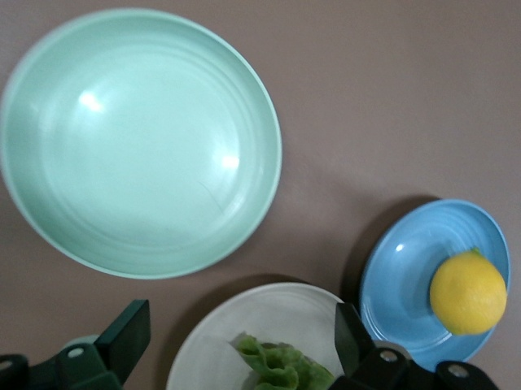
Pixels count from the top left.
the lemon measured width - 7.5 cm
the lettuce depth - 29.0 cm
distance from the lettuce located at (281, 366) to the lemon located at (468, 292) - 19.7 cm
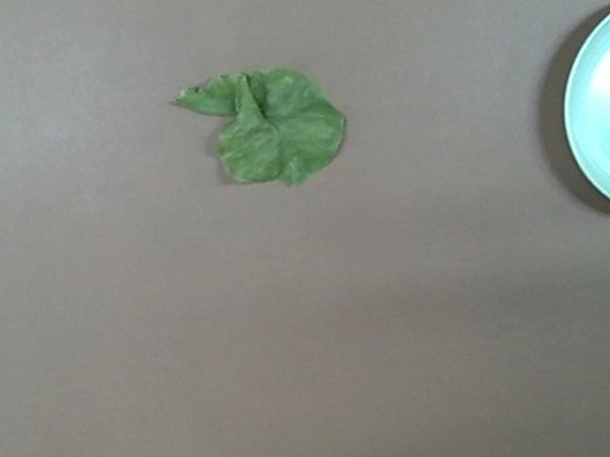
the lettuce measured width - 10.9 cm
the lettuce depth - 61.3 cm
